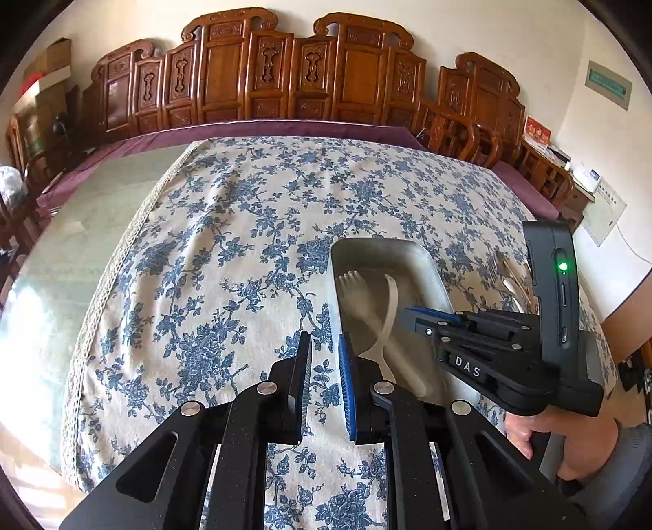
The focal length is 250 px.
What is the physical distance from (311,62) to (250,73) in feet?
1.015

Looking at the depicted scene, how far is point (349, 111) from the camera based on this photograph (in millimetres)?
1081

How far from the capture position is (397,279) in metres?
0.317

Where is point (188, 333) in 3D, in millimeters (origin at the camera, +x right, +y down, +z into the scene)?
(-150, 62, 241)

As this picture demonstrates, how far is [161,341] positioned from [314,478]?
0.212 m

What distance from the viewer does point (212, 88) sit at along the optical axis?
91.9 centimetres

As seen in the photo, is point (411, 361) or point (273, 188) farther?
point (273, 188)

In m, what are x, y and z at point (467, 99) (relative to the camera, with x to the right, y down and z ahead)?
(0.830, -1.039, 1.013)

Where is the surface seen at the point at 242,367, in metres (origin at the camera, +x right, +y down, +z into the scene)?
(-0.083, 0.090, 0.228)

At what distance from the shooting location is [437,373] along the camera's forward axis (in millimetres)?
238

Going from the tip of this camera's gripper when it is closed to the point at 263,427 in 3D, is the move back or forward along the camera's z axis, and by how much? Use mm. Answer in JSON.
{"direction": "back", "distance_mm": 65}

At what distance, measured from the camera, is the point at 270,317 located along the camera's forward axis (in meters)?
0.268

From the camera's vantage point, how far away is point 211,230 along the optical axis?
34.1cm

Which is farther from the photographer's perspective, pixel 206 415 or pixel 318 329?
pixel 318 329

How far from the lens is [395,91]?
1013 millimetres

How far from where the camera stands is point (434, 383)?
0.756ft

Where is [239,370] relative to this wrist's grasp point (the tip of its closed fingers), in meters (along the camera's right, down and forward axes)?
(-0.085, 0.057, 0.096)

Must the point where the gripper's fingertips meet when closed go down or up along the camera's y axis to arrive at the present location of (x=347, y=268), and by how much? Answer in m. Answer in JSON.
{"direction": "up", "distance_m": 0.045}

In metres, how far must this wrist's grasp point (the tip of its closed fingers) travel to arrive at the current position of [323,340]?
0.131

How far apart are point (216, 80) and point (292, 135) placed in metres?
0.593

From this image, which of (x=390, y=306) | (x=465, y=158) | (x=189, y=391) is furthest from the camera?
(x=465, y=158)

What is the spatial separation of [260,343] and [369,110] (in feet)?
4.225

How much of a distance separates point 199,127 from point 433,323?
1.325 metres

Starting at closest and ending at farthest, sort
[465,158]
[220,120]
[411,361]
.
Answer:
[411,361]
[465,158]
[220,120]

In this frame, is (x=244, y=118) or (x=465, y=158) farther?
(x=244, y=118)

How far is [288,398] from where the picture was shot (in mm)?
79

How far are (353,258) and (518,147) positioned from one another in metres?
1.720
